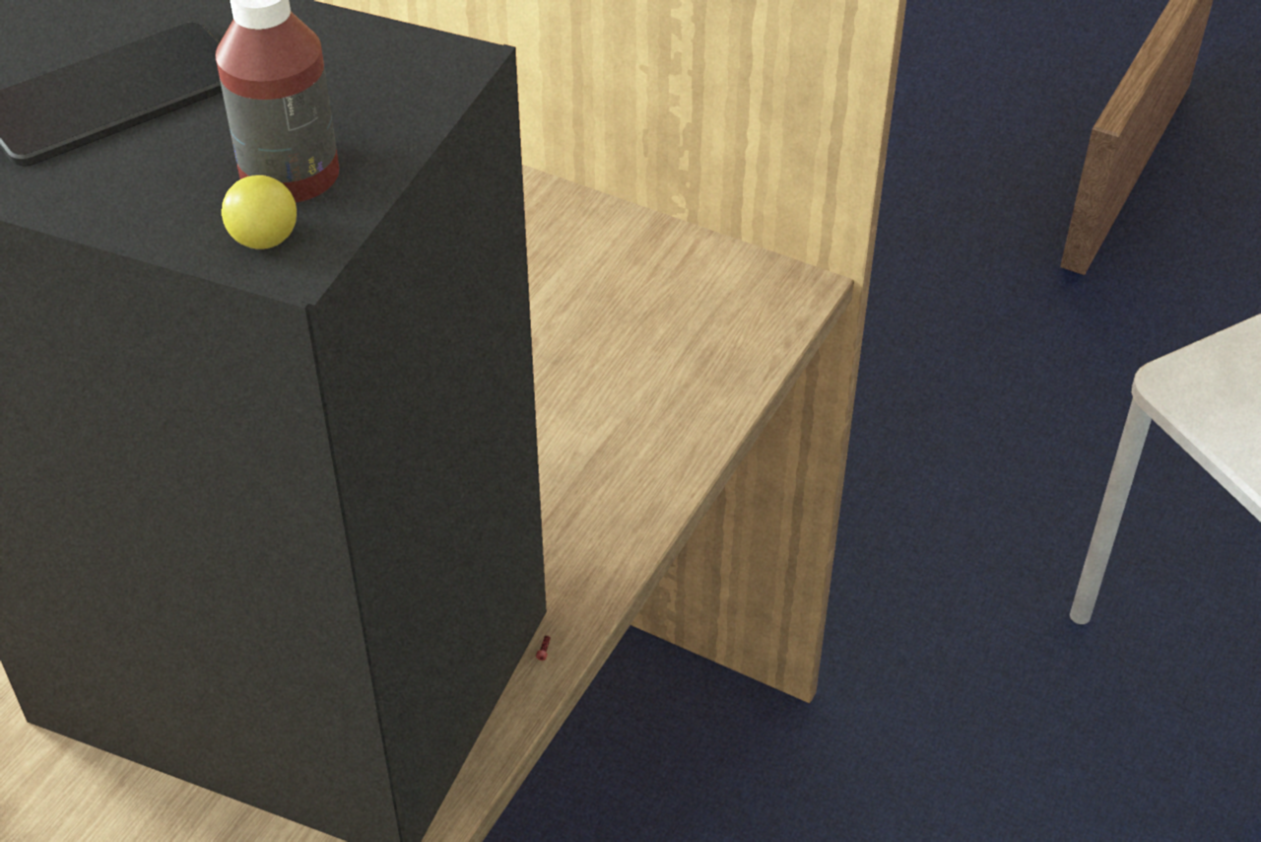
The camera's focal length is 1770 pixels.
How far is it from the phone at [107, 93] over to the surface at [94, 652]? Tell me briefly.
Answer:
454 millimetres or so.
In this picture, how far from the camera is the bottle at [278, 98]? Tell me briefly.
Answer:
Estimated at 953 millimetres.
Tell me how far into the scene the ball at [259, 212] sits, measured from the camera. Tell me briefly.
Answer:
948 millimetres from the camera.
